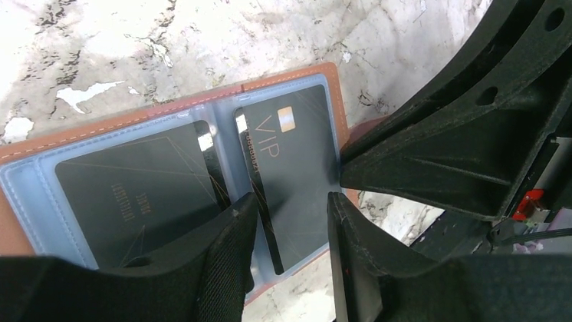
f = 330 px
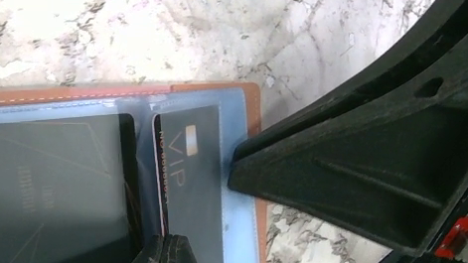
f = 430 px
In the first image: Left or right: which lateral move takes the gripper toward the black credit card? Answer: left
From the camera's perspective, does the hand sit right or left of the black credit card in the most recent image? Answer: right
